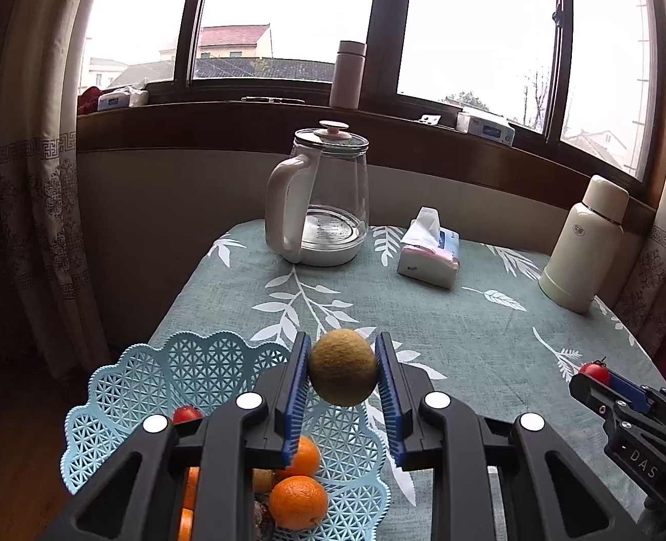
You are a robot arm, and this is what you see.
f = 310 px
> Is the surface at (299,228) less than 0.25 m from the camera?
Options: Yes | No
No
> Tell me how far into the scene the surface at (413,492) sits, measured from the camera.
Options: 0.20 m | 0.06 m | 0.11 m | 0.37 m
0.20 m
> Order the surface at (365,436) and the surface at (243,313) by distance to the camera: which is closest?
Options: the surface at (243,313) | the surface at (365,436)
the surface at (365,436)
